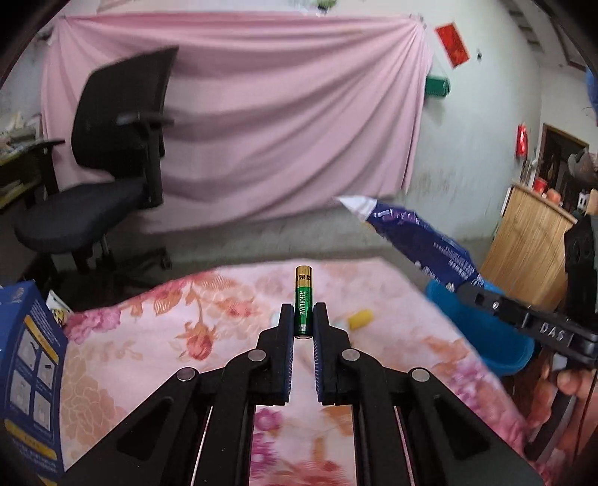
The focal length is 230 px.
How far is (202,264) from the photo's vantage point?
1.062 metres

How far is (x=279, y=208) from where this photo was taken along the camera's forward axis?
3.323ft

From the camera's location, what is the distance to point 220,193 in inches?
35.22

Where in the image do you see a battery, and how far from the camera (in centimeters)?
(304, 299), 11.5 centimeters

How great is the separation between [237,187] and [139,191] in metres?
0.466

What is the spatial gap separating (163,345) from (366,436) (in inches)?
6.43

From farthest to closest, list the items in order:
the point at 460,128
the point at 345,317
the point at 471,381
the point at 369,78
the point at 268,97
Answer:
the point at 460,128, the point at 369,78, the point at 268,97, the point at 345,317, the point at 471,381

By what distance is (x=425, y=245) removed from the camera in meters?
0.170

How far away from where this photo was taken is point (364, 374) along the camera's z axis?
0.066 m

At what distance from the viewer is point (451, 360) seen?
161 mm

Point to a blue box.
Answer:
(26, 374)

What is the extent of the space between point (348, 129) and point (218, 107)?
0.563 meters

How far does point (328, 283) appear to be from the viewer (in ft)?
0.865

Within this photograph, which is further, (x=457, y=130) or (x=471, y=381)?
(x=457, y=130)

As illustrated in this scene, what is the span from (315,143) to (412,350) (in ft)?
3.062

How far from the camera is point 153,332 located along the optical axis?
15.5cm

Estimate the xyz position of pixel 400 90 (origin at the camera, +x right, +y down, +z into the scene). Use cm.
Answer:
(50.6, -81.3, 86.6)

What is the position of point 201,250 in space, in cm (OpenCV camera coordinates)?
(-48.9, -0.4, 106.1)

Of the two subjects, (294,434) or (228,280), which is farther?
(228,280)
